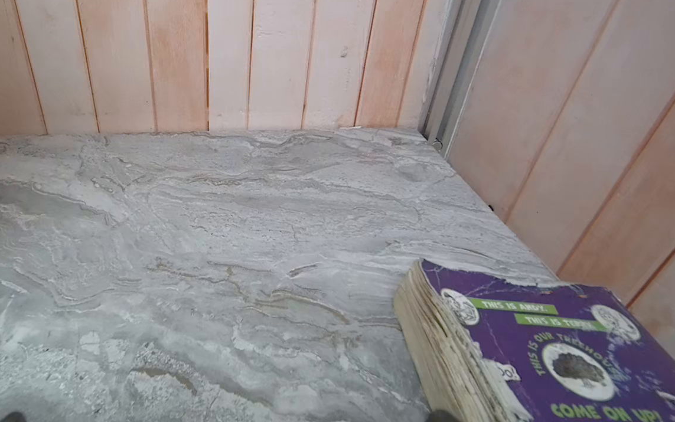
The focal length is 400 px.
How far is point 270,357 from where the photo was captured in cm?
23.0

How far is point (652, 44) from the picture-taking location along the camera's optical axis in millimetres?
350

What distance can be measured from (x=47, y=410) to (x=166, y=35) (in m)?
0.368

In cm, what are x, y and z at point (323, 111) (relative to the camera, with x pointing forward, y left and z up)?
(51.0, 2.3, 11.7)

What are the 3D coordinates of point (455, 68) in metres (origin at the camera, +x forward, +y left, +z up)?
(0.502, -0.123, 0.151)

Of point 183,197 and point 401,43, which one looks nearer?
point 183,197

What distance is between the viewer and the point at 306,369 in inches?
9.03

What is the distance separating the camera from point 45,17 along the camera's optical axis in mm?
354

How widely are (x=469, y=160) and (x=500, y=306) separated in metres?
0.289

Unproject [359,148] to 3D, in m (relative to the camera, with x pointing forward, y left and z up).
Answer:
(0.449, -0.017, 0.063)

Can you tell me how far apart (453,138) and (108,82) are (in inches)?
16.55

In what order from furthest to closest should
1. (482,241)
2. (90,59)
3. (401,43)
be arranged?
(401,43) > (90,59) > (482,241)

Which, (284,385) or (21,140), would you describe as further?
(21,140)

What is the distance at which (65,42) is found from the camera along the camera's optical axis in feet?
1.221

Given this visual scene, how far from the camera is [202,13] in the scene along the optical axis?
408mm

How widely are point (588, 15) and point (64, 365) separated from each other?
1.505 ft

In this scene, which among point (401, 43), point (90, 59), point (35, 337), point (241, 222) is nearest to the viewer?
point (35, 337)

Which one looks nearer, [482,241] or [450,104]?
[482,241]

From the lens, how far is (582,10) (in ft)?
1.288

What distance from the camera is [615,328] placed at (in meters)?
0.273

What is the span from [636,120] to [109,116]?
19.13 inches

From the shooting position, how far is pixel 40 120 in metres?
0.400

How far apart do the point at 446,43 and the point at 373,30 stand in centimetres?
8.3
